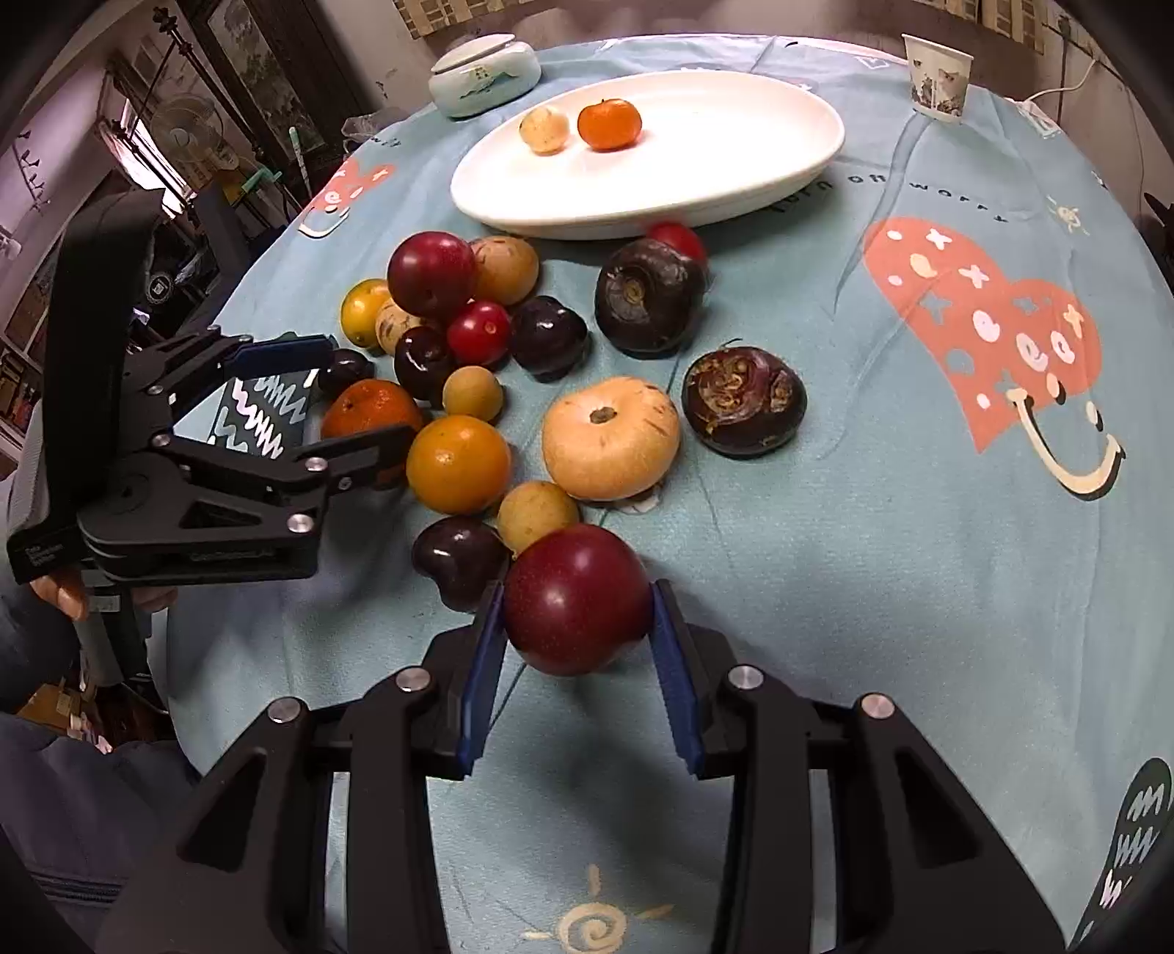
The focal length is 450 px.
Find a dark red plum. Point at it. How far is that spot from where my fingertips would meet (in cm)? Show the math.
Where the fingertips would meet: at (585, 604), depth ≈ 12.9 cm
Dark red plum: at (578, 599), depth ≈ 10.0 cm
Ahead = object depth − fingertip depth = 10.0 − 12.9 = -2.9 cm
Right of the fingertips ≈ -0.2 cm
Down from the fingertips ≈ -0.9 cm
Straight-line distance = √(ahead² + right² + down²) = √((-2.9)² + (-0.2)² + (-0.9)²) = 3.0 cm
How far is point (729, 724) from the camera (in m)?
0.067
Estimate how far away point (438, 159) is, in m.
0.336
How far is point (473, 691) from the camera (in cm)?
7.6
